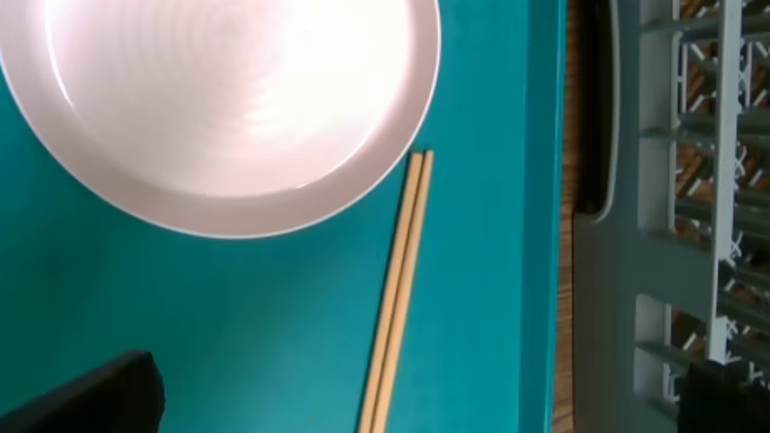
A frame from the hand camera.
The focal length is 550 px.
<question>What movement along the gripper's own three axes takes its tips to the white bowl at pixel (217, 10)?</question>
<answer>Left: 94 mm, up: 35 mm, forward: 189 mm.</answer>
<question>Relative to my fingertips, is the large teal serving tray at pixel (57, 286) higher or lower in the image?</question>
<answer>Higher.</answer>
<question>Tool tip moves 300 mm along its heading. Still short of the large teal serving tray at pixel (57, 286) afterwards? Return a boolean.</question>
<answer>False</answer>
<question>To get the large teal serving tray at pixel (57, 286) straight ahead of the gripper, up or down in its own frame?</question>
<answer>Down.</answer>
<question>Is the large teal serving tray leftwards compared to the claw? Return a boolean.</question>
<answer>True</answer>
